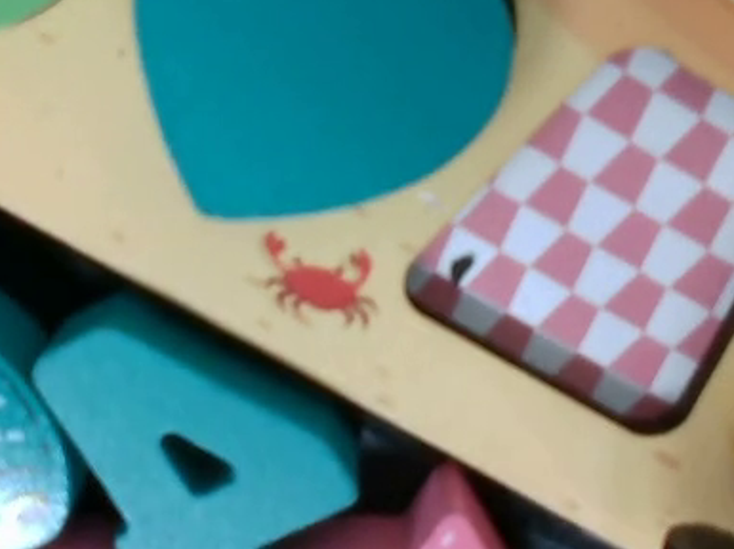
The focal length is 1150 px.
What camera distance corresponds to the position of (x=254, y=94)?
0.109 metres

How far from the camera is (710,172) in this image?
0.122 metres

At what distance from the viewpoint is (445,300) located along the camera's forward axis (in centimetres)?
12.8

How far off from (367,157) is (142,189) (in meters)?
0.025

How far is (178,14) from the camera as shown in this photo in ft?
0.350

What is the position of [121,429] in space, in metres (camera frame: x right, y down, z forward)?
(-0.027, 0.017, 0.123)

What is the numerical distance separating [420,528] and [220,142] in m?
0.051

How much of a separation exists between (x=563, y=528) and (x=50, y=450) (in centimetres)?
6.2

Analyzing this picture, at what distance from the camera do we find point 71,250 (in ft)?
0.429

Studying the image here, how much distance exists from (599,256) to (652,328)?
0.41 inches

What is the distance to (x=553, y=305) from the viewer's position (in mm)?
128

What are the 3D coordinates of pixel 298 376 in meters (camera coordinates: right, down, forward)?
(-0.008, 0.012, 0.129)

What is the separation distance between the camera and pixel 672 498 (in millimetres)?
132

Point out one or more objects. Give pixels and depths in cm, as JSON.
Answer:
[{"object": "board", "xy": [151, 267], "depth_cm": 12.3}]

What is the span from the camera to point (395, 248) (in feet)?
0.398
